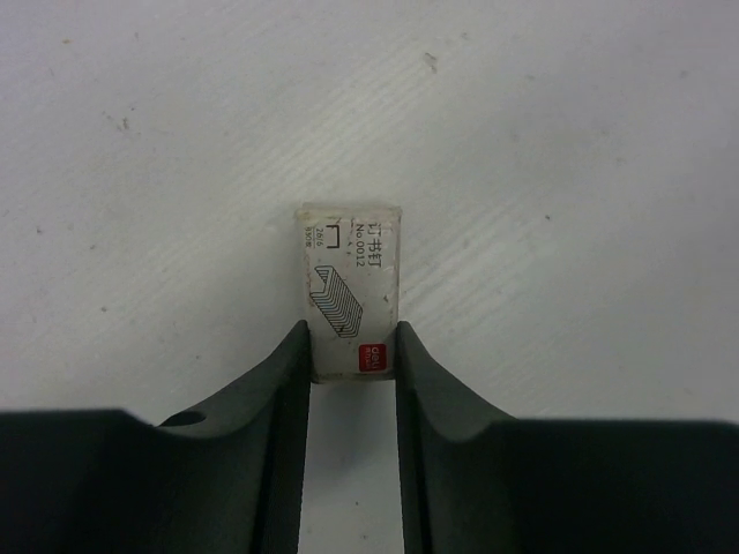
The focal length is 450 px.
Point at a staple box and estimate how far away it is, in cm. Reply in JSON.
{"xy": [352, 290], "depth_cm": 13.5}
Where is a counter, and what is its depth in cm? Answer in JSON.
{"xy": [554, 139], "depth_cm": 15.9}
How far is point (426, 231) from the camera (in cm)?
15.7
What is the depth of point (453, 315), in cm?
16.1
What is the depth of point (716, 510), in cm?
3.1
